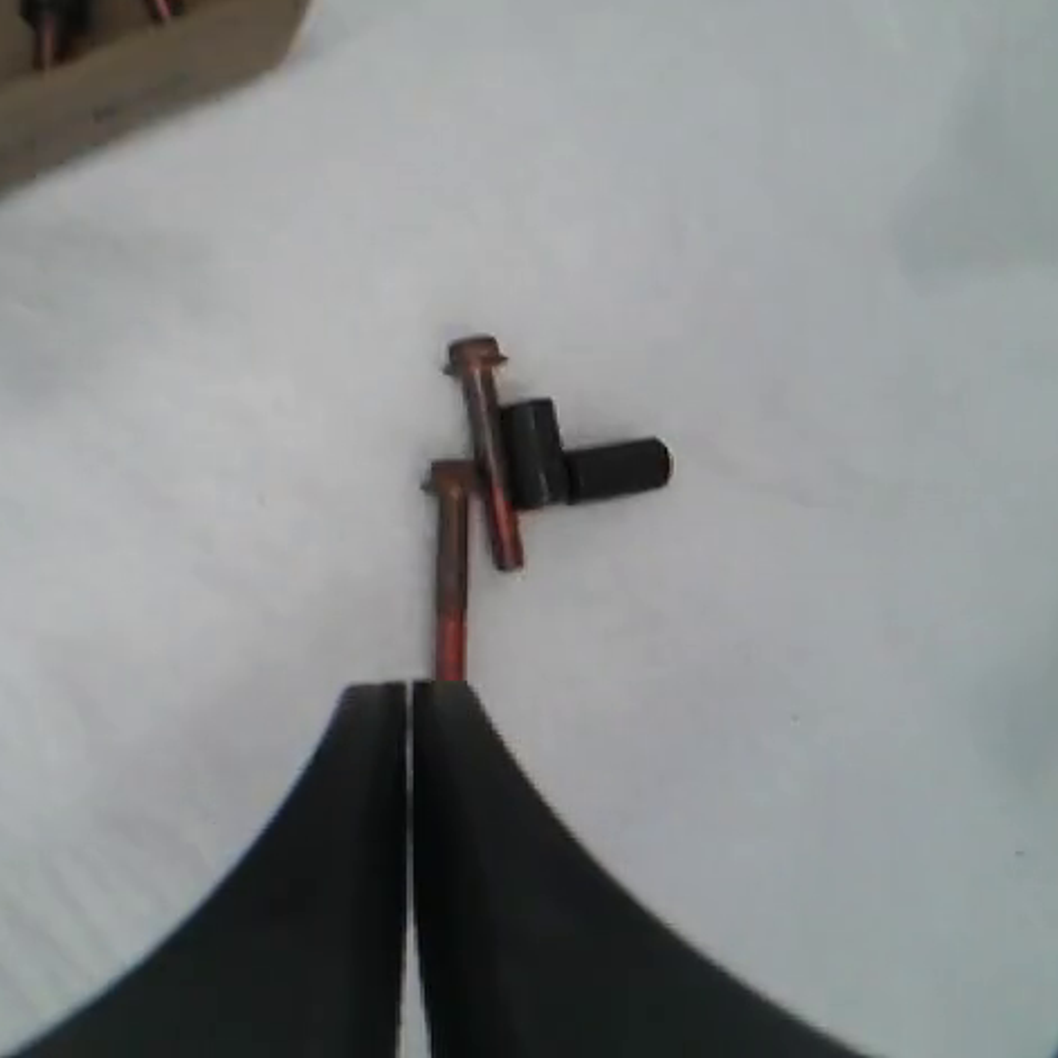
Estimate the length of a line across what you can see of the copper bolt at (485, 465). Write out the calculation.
True span ≈ 6.7 cm
Endpoints: (473, 337), (495, 565)
Apparent span = √((495 - 473)² + (565 - 337)²) = 229 px
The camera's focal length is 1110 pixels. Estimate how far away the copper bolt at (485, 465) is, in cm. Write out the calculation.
Distance from the camera = focal length × true span / apparent span = 1110 × 6.7 / 229 = 32.5 cm
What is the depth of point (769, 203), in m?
0.374
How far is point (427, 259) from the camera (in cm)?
33.1
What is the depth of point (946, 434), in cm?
38.7
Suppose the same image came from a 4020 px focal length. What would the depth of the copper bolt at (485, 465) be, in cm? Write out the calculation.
Distance from the camera = focal length × true span / apparent span = 4020 × 6.7 / 229 = 117.6 cm
